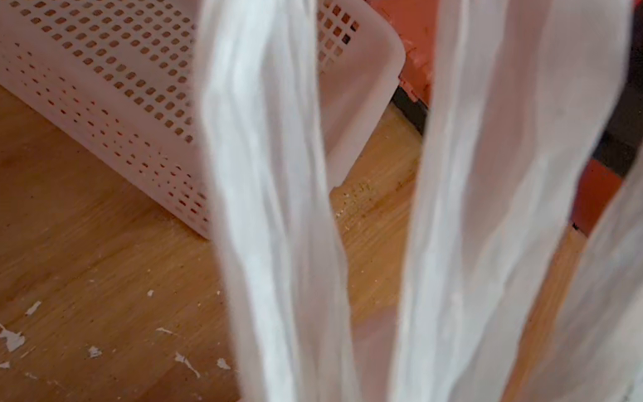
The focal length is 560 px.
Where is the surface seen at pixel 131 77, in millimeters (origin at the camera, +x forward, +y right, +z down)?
(470, -154, -96)

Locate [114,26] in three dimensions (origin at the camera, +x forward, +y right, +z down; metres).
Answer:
(0.485, -0.173, -0.139)

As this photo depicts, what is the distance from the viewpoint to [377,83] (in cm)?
45.3

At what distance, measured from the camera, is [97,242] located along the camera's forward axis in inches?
15.03

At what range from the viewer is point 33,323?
0.338m

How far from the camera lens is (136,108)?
12.74 inches

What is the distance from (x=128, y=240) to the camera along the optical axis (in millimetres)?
393

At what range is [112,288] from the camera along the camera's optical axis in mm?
371

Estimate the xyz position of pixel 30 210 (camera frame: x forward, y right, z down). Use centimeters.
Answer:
(37.3, -18.7, 0.6)

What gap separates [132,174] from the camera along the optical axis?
400 millimetres

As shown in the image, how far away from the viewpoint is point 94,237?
1.256 feet

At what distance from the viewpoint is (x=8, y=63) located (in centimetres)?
37.2
